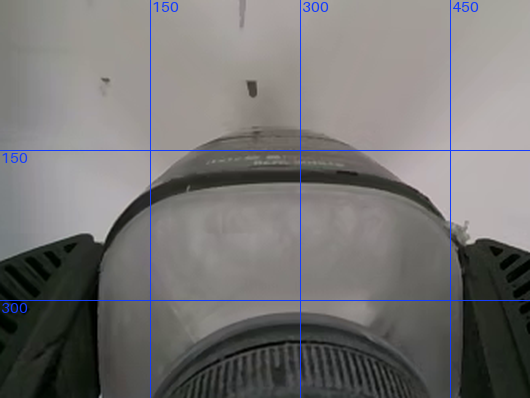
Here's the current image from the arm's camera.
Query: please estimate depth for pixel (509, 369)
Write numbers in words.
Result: eight centimetres
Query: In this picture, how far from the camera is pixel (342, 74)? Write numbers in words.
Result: twenty-five centimetres
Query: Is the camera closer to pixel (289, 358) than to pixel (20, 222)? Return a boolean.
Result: true
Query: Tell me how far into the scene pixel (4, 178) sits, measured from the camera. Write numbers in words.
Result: twenty-six centimetres
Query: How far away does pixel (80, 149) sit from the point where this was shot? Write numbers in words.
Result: twenty-six centimetres
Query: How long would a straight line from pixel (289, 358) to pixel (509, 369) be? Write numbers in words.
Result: three centimetres
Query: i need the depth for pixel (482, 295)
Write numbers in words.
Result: ten centimetres
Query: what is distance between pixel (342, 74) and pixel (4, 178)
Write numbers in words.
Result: fourteen centimetres
